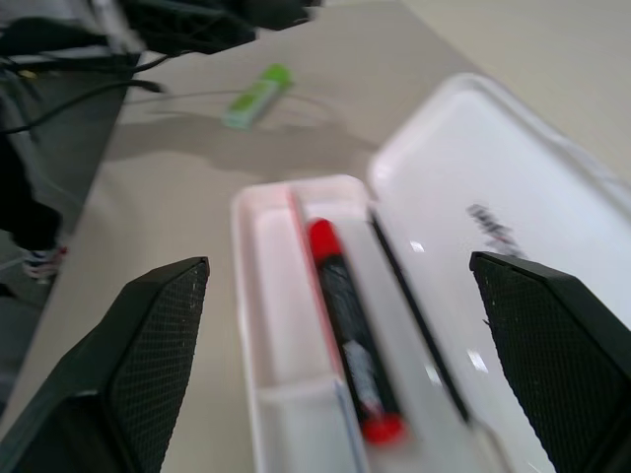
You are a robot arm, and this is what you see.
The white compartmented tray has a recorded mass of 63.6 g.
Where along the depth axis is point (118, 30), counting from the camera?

about 20.4cm

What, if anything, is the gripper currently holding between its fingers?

Nothing.

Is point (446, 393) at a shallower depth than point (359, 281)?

yes

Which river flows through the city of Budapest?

The Danube flows through Budapest.

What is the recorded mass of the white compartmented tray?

63.6 g.

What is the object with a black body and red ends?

A marker pen.

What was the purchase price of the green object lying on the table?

The photo cannot show that.

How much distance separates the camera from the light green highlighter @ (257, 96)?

about 36.4cm

